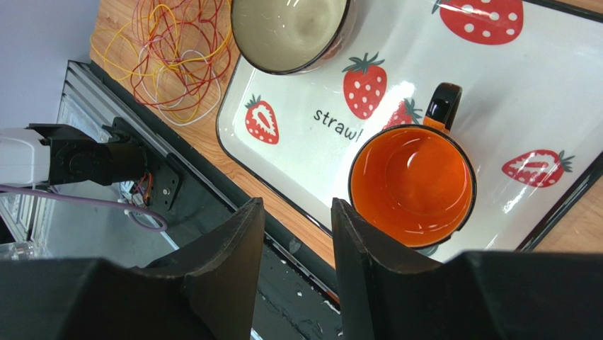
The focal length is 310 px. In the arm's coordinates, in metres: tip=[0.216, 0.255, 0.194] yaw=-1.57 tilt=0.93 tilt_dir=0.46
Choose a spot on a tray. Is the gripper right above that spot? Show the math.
Tray: pixel (528, 127)
Spot straight below the gripper: (383, 176)
Gap right in the image ≈ 0.110 m
Gap up in the image ≈ 0.042 m
Image right, in the arm's axes = (cos(yaw), sin(yaw)) = (cos(-1.57), sin(-1.57)) = (0.001, -1.000)
Image up, in the arm's axes = (-sin(yaw), cos(yaw)) = (1.000, 0.001)
Move = gap right × image right + gap up × image up = 0.110 × (0.001, -1.000) + 0.042 × (1.000, 0.001) = (0.042, -0.110) m
Target = tip + move = (0.216, 0.255) + (0.042, -0.110) = (0.258, 0.145) m
Length of the move = √(0.042² + (-0.110)²) = 0.118 m
Lined up (within 0.02 m)? 0.118 ≥ 0.02, so no
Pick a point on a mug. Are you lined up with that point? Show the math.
Mug: pixel (411, 183)
Spot straight below the gripper: (383, 176)
Gap right in the image ≈ 0.021 m
Gap up in the image ≈ -0.009 m
Image right, in the arm's axes = (cos(yaw), sin(yaw)) = (cos(-1.57), sin(-1.57)) = (0.001, -1.000)
Image up, in the arm's axes = (-sin(yaw), cos(yaw)) = (1.000, 0.001)
Move = gap right × image right + gap up × image up = 0.021 × (0.001, -1.000) + (-0.009) × (1.000, 0.001) = (-0.009, -0.021) m
Target = tip + move = (0.216, 0.255) + (-0.009, -0.021) = (0.207, 0.234) m
Length of the move = √((-0.009)² + (-0.021)²) = 0.023 m
Lined up (within 0.02 m)? 0.023 ≥ 0.02, so no
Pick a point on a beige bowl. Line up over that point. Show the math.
Beige bowl: pixel (291, 32)
Spot straight below the gripper: (383, 176)
Gap right in the image ≈ -0.104 m
Gap up in the image ≈ 0.151 m
Image right, in the arm's axes = (cos(yaw), sin(yaw)) = (cos(-1.57), sin(-1.57)) = (0.001, -1.000)
Image up, in the arm's axes = (-sin(yaw), cos(yaw)) = (1.000, 0.001)
Move = gap right × image right + gap up × image up = -0.104 × (0.001, -1.000) + 0.151 × (1.000, 0.001) = (0.151, 0.104) m
Target = tip + move = (0.216, 0.255) + (0.151, 0.104) = (0.367, 0.359) m
Length of the move = √(0.151² + 0.104²) = 0.183 m
Lined up before moving (within 0.02 m)? 0.183 ≥ 0.02, so no
